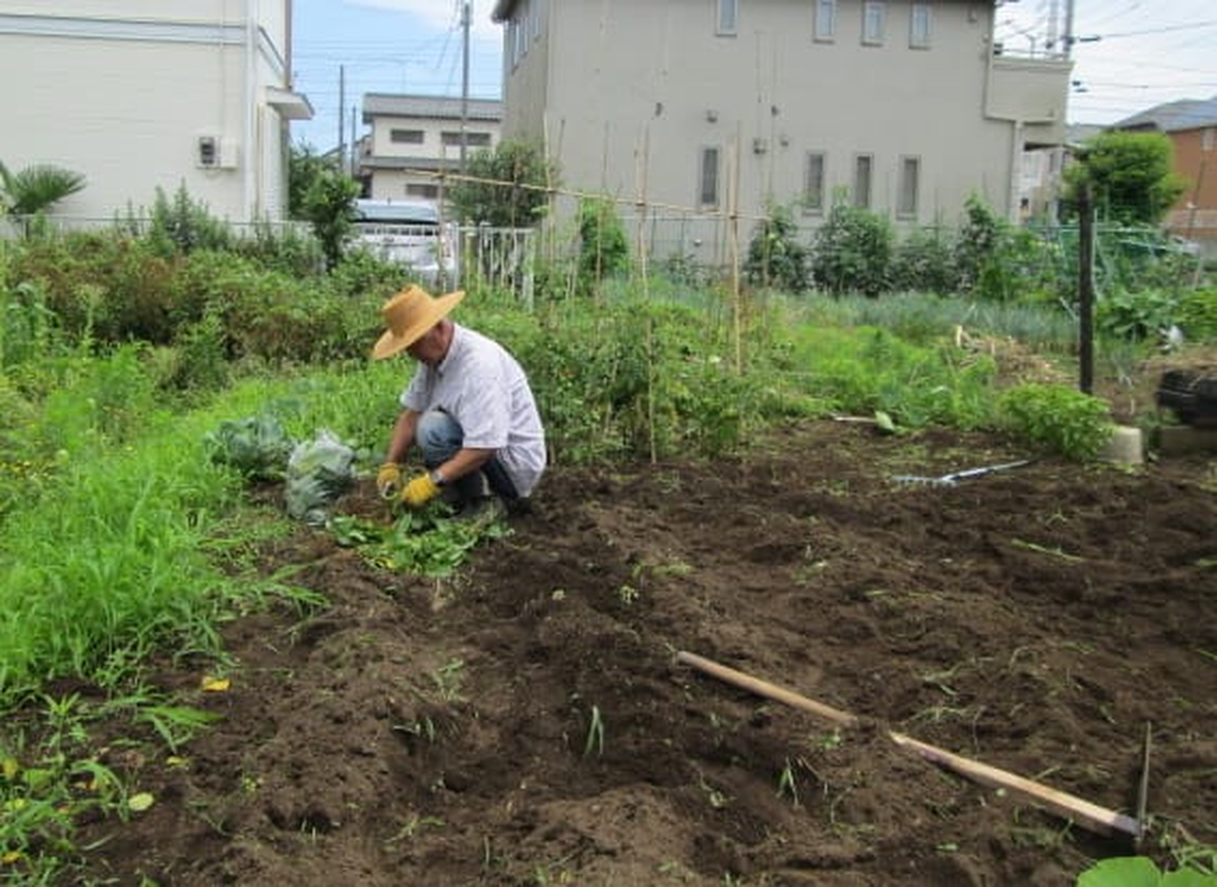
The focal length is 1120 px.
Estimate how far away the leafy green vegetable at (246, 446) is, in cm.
509.8
